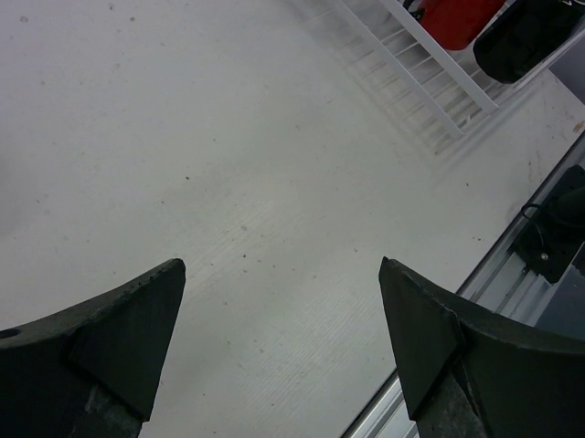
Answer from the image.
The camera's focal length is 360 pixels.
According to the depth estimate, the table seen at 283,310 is 35.5 centimetres from the camera.
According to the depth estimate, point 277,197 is 39.2 centimetres from the camera.
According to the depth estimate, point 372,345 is 36.9 centimetres from the camera.
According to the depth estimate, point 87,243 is 32.6 centimetres from the camera.
